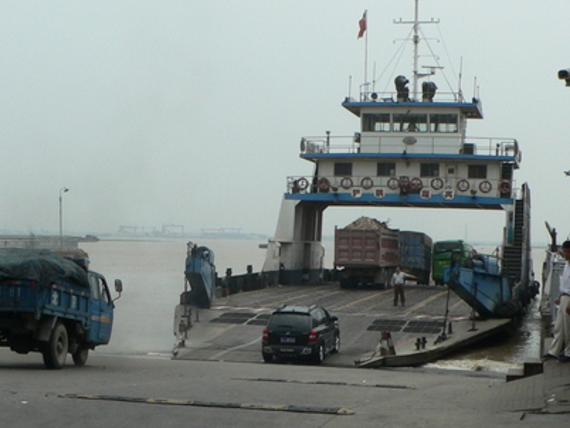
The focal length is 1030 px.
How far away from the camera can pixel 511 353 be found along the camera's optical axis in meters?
29.3

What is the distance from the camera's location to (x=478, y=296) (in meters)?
34.4

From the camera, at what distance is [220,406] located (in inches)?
432

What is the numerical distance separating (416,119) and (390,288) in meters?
9.92

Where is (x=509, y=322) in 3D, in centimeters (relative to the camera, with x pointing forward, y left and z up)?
(3371, -735, -356)

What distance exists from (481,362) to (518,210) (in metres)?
23.8

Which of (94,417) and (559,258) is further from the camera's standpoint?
(559,258)

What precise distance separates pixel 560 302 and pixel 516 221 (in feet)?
111

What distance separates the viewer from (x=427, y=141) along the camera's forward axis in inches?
2124

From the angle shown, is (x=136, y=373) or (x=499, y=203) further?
(x=499, y=203)

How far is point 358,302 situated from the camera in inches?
1615

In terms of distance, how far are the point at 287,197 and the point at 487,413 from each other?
40704 mm

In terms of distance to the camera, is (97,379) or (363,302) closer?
(97,379)

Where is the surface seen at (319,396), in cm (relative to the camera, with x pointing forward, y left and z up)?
(1268, -43, -226)

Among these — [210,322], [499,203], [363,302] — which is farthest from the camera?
[499,203]

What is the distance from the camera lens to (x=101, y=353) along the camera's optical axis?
87.6 feet

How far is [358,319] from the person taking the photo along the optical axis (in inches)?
1343

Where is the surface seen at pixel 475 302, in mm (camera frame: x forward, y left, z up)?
(34355, -6352, -2962)

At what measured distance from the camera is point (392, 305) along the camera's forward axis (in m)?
40.1

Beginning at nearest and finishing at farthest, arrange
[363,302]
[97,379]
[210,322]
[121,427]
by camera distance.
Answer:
[121,427] < [97,379] < [210,322] < [363,302]

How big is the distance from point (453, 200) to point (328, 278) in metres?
7.89

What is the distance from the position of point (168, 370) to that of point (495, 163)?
1465 inches

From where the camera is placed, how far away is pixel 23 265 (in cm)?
1742
